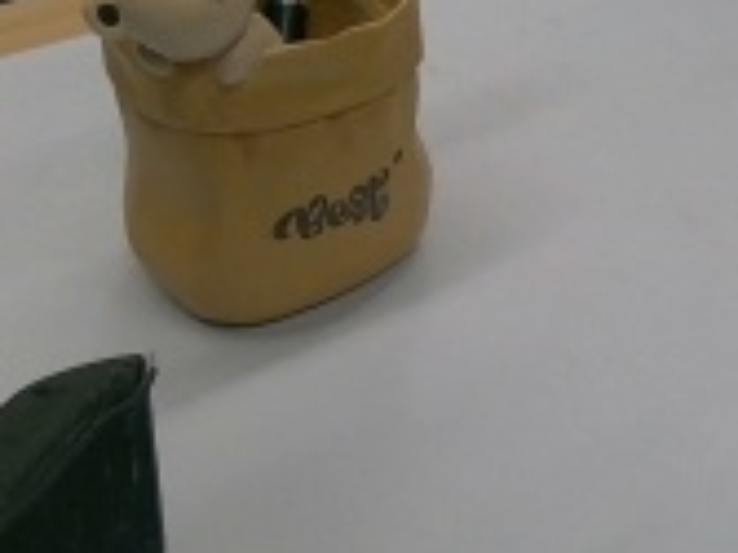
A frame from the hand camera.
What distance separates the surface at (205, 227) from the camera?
242 mm.
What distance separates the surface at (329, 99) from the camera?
229 mm.
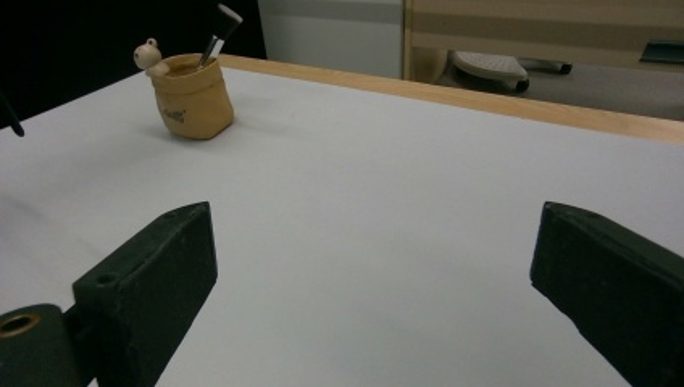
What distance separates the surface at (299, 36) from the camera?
1612 mm.
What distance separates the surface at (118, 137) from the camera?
428 mm.
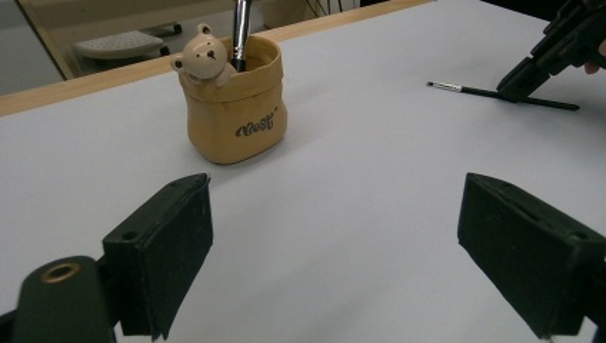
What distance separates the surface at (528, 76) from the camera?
305 mm.
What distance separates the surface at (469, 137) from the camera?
284 mm.
